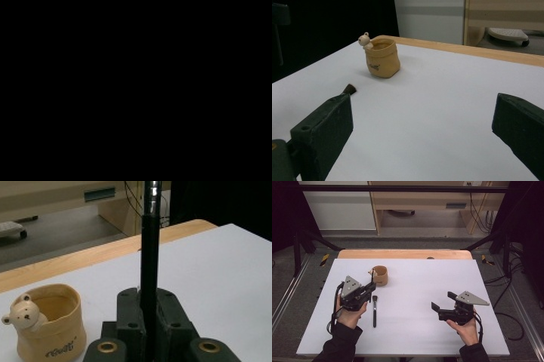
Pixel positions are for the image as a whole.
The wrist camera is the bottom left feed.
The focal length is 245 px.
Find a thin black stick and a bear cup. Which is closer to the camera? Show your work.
Thin black stick: at (150, 261), depth ~ 9.0 cm
Bear cup: at (49, 325), depth ~ 25.1 cm
Depths: 9.0 < 25.1
Closer: thin black stick
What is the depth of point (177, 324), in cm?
8.2
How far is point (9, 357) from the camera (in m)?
0.309
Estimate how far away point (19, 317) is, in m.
0.229
